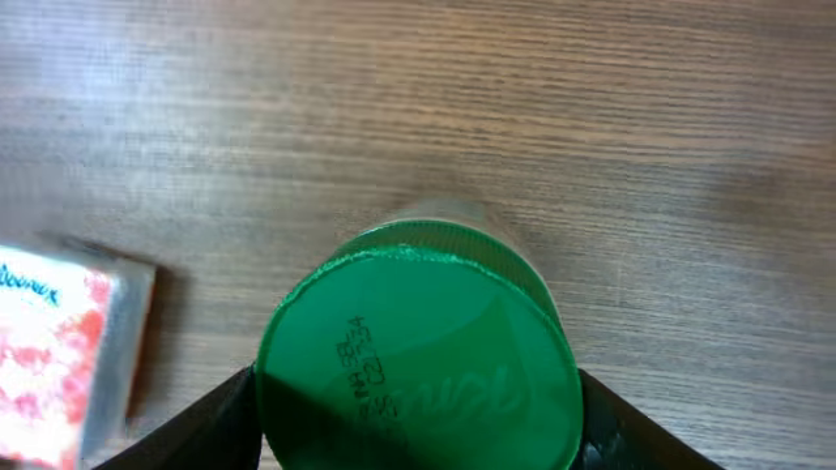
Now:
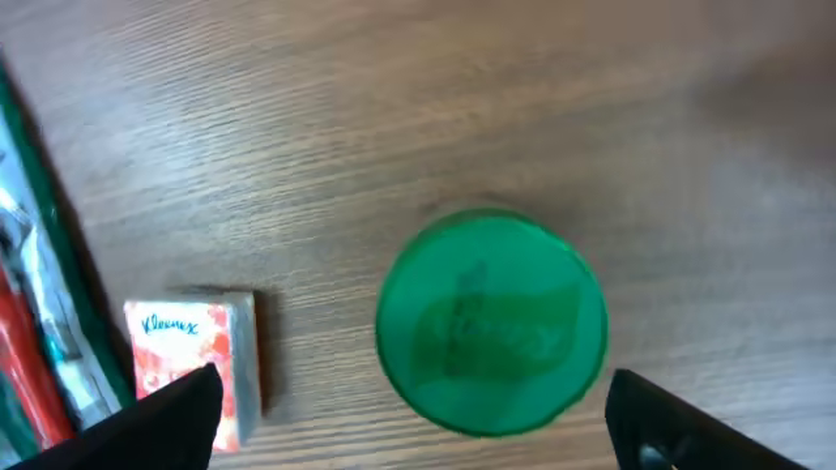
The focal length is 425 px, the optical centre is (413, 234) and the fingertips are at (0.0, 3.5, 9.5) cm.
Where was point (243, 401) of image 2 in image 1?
[101, 403]
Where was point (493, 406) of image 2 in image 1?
out of view
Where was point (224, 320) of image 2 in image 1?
[103, 295]
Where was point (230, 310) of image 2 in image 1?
[117, 283]
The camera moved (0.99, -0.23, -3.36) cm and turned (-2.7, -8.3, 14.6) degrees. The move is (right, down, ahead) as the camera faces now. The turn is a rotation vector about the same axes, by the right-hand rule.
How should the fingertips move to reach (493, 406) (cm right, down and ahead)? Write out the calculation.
Match in image 1: out of view, so can't triangulate
Estimated depth: about 12.0 cm
Right of the camera = (x - centre x) * depth / focal length = (493 - 413) * 12.0 / 425 = 2.3 cm
Down from the camera = (y - centre y) * depth / focal length = (406 - 234) * 12.0 / 425 = 4.9 cm
From the fingertips = (right, down, depth) - fingertips = (2.3, 4.9, 12.0) - (0.0, 3.5, 9.5) = (2.3, 1.4, 2.5) cm
Between the fingers? no
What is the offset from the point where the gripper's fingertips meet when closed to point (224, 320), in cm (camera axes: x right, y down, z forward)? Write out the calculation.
Match in image 1: (103, 295)
Lens distortion: small
With the camera's turn undone = (103, 295) rotated by (2.7, 8.3, -14.6) degrees = (210, 332)
Disparity in x = 210 - 224 = -14 px
Pixels from centre = 210 - 413 = -203 px
Depth = (focal length * move right - pixels from centre * move ahead) / disparity = (425 * 0.99 - (-203) * (-3.36)) / (-14) = (420.75 - 682.08) / (-14) = -261.33 / (-14) = 18.7 cm
Right of the camera = (x - centre x) * depth / focal length = (224 - 413) * 18.7 / 425 = -8.3 cm
Down from the camera = (y - centre y) * depth / focal length = (320 - 234) * 18.7 / 425 = 3.8 cm
From the fingertips = (right, down, depth) - fingertips = (-8.3, 3.8, 18.7) - (0.0, 3.5, 9.5) = (-8.3, 0.3, 9.2) cm
Between the fingers? no
